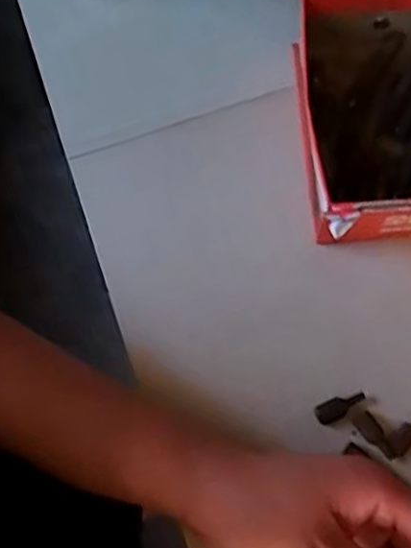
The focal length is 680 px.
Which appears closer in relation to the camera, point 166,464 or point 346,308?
point 166,464

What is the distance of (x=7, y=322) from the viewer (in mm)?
365

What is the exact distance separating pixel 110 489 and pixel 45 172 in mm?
704

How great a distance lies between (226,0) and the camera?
0.463 m

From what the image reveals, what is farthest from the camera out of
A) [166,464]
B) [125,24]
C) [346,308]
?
[125,24]

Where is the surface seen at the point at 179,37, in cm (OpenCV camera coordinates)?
(-1.8, -16.8, 47.8)

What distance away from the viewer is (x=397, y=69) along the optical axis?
42.8cm

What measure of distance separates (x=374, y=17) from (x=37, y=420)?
0.315m

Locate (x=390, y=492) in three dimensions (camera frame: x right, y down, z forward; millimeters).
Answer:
(86, 102, 313)

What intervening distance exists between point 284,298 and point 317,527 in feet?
0.519

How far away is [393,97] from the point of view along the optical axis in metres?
0.423

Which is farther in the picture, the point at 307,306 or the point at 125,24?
the point at 125,24

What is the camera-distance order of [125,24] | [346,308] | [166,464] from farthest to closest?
[125,24], [346,308], [166,464]

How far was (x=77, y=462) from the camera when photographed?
13.24 inches

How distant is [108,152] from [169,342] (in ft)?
0.427

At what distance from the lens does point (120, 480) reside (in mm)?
333

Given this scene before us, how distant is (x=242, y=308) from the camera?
432 mm

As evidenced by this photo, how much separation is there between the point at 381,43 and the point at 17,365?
299 mm

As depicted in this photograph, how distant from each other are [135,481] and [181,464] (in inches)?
0.91

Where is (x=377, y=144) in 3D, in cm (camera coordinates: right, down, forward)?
(10.9, -8.2, 41.8)

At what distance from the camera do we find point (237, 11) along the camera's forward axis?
0.459 metres

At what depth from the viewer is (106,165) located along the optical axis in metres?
0.448
